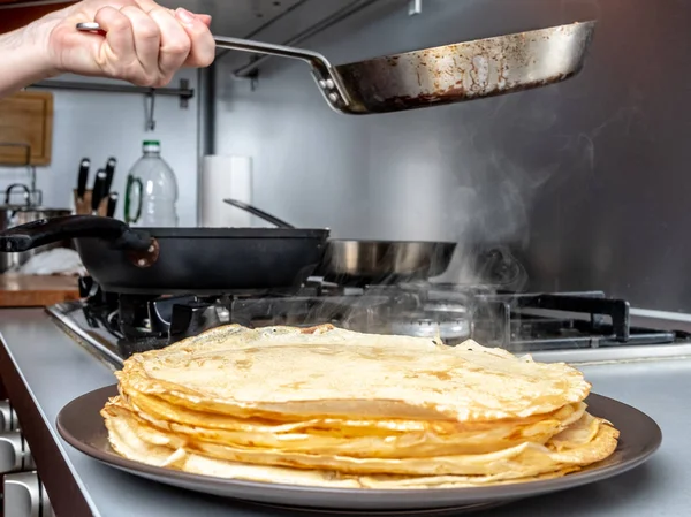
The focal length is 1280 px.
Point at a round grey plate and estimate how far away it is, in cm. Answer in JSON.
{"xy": [366, 501], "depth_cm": 55.8}
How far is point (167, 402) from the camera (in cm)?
61.1
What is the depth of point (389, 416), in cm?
58.1
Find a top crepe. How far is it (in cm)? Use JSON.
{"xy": [348, 377], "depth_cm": 62.5}
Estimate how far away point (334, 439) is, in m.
0.578
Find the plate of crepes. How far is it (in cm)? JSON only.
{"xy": [352, 422], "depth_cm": 57.8}
